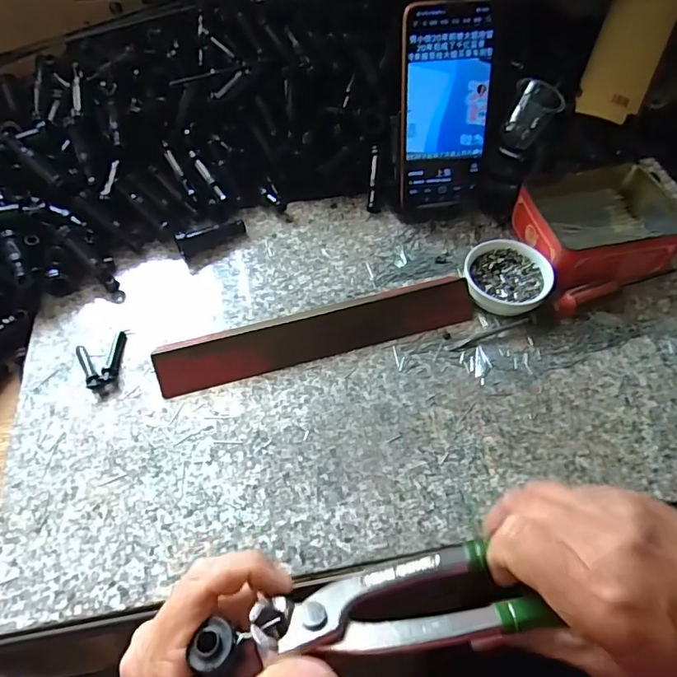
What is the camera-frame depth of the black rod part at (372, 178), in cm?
50.8
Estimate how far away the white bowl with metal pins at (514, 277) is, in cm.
43.4
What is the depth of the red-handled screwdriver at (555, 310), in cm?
40.8
